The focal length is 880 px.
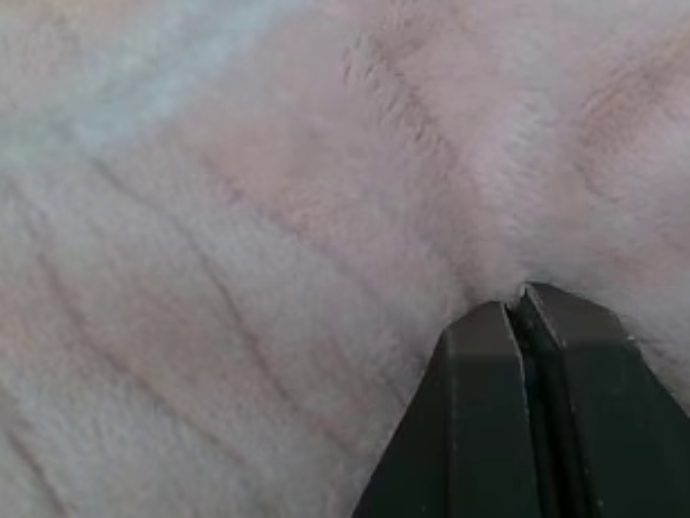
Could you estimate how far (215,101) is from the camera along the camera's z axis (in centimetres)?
9.5

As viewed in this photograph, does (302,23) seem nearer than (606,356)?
No

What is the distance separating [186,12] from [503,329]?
5.4 centimetres

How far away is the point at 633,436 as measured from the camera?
6.6 cm

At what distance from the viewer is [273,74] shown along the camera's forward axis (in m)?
0.097

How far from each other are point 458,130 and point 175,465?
4.6cm

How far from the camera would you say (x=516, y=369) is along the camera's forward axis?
72 mm

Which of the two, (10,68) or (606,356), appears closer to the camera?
(606,356)

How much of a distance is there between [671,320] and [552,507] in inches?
1.13

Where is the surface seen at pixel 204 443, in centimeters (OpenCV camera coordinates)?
(-1.2, 1.6, 7.9)

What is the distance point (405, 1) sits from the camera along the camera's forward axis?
101mm

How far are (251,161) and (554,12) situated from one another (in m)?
0.039

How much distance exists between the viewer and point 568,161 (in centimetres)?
9.4

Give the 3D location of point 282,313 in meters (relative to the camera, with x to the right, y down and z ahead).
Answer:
(-0.006, 0.005, 0.086)

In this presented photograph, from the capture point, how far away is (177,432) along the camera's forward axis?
0.079 meters

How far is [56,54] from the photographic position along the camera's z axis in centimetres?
10.3

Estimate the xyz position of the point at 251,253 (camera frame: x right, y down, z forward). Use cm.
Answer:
(-0.9, -0.1, 8.8)

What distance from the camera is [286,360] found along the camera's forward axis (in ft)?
0.276

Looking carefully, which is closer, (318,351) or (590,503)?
(590,503)
